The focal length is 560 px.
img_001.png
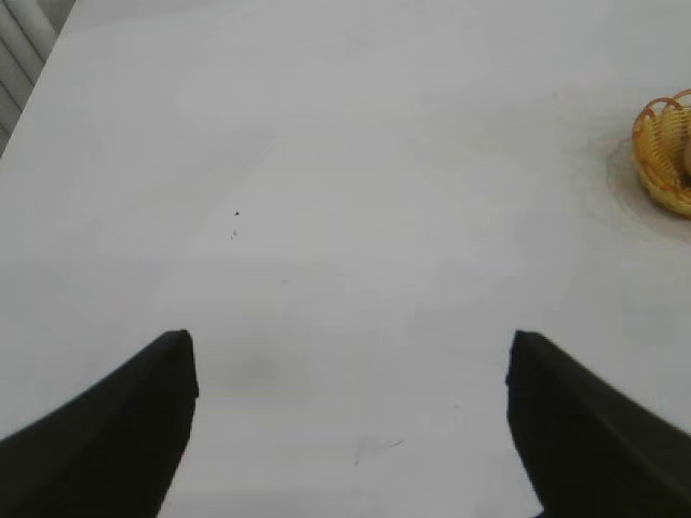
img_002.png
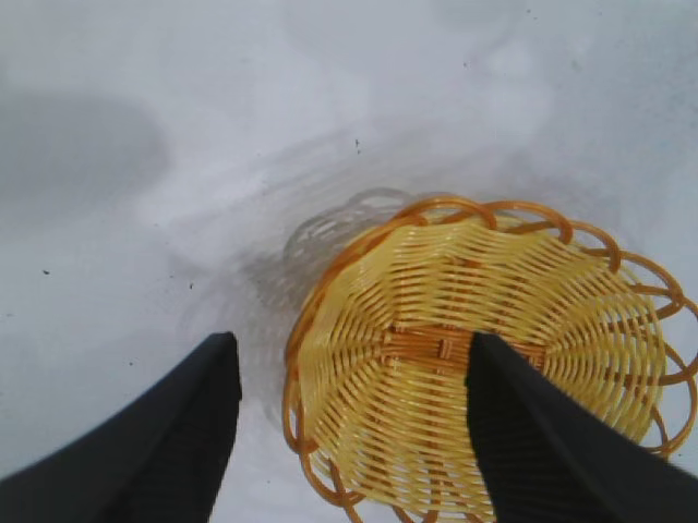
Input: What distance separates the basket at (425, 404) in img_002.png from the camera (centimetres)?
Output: 20.5 cm
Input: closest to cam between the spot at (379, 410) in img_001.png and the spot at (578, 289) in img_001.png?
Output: The spot at (379, 410) in img_001.png
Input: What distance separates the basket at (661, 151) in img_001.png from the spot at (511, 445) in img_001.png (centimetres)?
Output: 24.9 cm
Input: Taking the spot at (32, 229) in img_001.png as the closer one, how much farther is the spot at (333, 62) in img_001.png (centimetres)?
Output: 11.8 cm
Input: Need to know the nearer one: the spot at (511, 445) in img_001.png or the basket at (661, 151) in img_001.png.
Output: The spot at (511, 445) in img_001.png
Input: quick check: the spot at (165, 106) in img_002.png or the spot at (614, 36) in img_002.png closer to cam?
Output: The spot at (165, 106) in img_002.png
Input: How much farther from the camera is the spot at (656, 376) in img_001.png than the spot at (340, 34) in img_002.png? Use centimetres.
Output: 13.6 cm
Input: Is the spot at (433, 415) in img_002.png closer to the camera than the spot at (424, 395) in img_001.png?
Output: Yes
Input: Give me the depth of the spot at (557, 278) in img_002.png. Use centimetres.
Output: 20.9 cm
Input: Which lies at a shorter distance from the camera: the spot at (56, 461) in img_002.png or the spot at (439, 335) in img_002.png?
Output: The spot at (56, 461) in img_002.png
